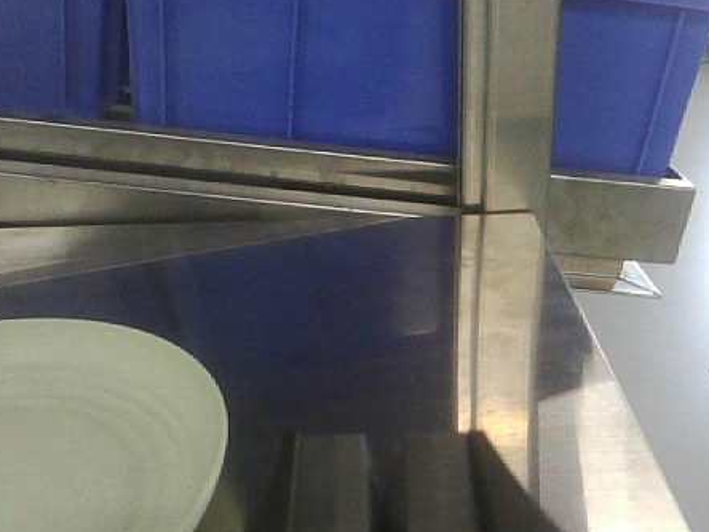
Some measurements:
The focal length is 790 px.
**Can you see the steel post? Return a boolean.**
true

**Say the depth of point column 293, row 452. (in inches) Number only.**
4.1

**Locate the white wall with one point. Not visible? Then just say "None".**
None

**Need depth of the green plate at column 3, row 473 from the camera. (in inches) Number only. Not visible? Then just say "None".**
12.8

